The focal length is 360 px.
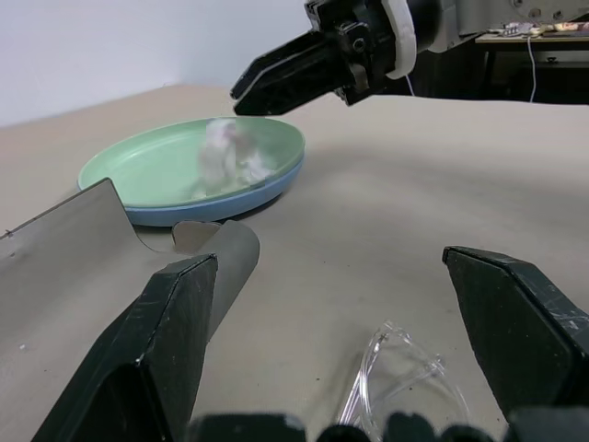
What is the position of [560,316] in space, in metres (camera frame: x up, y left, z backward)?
(-0.016, -0.047, -0.064)

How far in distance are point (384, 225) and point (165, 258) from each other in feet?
0.469

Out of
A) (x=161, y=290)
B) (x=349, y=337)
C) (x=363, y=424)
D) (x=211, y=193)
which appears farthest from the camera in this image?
(x=211, y=193)

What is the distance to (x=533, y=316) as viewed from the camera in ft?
0.221

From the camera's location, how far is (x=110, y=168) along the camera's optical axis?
0.329 m

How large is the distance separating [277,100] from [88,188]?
119mm

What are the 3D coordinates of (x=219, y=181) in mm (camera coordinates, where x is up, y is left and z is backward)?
(34, 60, -297)

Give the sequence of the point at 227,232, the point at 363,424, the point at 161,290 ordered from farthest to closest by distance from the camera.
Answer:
the point at 227,232 > the point at 363,424 > the point at 161,290

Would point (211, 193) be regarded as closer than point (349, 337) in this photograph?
No

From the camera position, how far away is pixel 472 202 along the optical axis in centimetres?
26.7

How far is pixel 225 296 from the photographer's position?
18.1cm

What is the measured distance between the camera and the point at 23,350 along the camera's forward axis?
0.531ft

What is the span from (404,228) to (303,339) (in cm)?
11.4

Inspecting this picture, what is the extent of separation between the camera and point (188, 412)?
0.072m

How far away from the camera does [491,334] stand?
8.0 centimetres

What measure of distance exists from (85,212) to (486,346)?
19.5cm

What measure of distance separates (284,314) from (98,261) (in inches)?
4.33

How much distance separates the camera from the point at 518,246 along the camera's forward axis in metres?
0.218

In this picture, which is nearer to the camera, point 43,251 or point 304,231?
point 43,251

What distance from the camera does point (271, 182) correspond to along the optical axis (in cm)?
26.7

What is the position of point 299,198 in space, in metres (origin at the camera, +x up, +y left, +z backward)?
(0.019, -0.004, -0.280)

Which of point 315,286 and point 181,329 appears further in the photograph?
point 315,286

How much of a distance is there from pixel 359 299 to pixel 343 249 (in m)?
0.045
